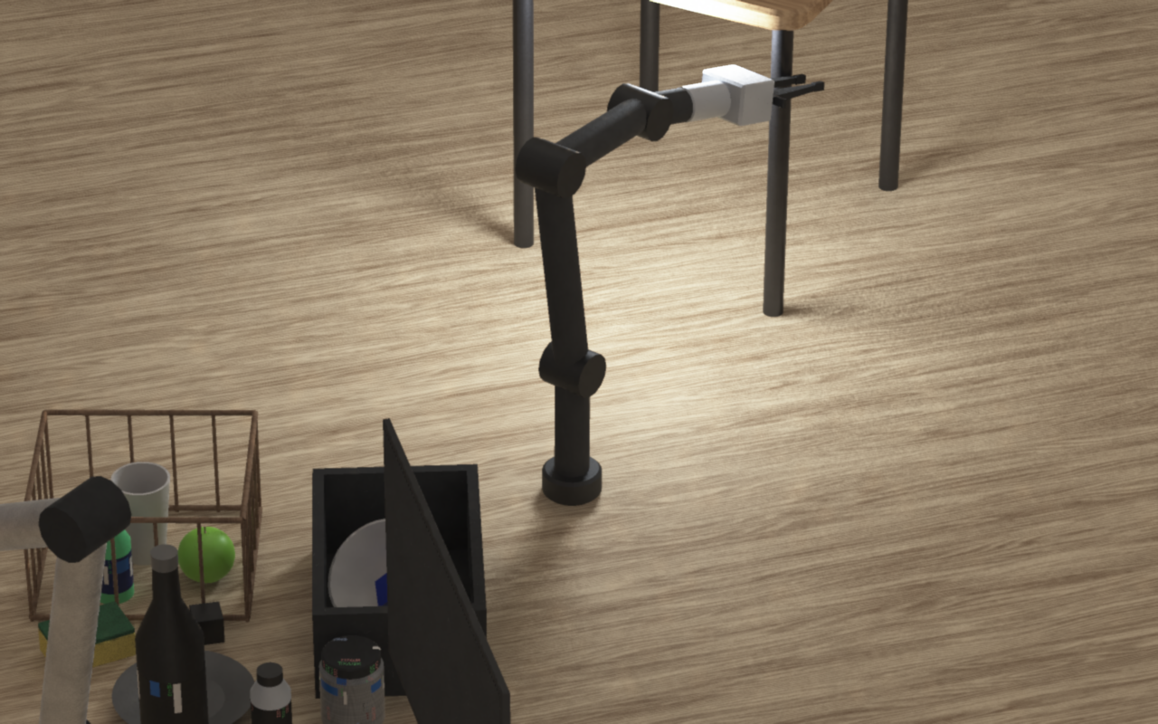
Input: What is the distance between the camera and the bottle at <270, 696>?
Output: 4.53 m
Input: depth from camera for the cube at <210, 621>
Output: 4.72 m
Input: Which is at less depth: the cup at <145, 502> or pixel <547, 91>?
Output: The cup at <145, 502>
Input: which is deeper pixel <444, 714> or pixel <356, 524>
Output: Pixel <356, 524>
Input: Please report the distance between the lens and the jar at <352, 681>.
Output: 4.54 m
